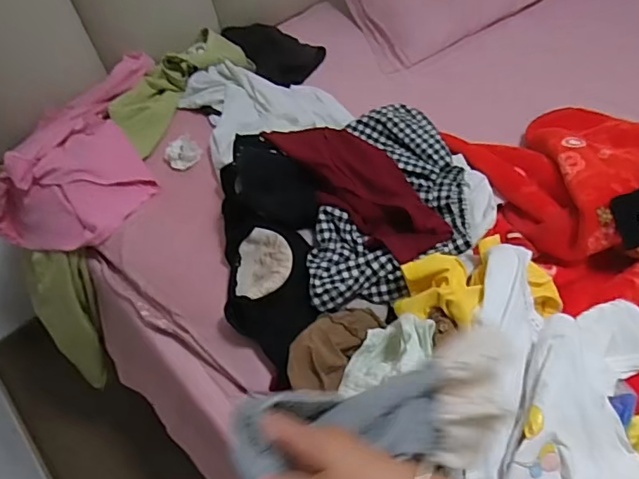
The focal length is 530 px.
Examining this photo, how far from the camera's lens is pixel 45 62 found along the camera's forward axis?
109.3 cm

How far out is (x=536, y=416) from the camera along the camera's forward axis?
1.947 feet

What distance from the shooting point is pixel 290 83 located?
117.8 centimetres

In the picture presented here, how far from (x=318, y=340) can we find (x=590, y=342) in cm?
34.9

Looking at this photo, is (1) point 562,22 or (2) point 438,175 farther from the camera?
(1) point 562,22

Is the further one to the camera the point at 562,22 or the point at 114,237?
the point at 562,22

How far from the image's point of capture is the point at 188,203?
3.137 ft

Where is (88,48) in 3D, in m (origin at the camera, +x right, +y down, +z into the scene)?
(-0.467, -0.390, 1.118)

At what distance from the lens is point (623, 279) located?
78.5 centimetres

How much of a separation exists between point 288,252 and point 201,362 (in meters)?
0.215

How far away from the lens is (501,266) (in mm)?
709

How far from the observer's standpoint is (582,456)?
589 mm

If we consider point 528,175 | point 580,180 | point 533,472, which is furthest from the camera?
point 528,175

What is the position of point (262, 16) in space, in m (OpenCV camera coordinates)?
(-0.137, -0.546, 1.310)

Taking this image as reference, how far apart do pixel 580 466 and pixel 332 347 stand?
0.325 m

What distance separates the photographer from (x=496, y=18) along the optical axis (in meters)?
1.271

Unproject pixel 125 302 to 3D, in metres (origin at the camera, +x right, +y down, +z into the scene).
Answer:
(-0.313, 0.102, 0.886)

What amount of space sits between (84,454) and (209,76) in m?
0.930

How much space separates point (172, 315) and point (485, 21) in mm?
1008

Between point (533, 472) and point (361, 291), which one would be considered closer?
point (533, 472)

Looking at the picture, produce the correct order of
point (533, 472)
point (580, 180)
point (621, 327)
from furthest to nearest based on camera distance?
point (580, 180) > point (621, 327) > point (533, 472)

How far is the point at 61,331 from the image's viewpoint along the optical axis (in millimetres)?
1084

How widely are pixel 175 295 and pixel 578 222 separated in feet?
2.094
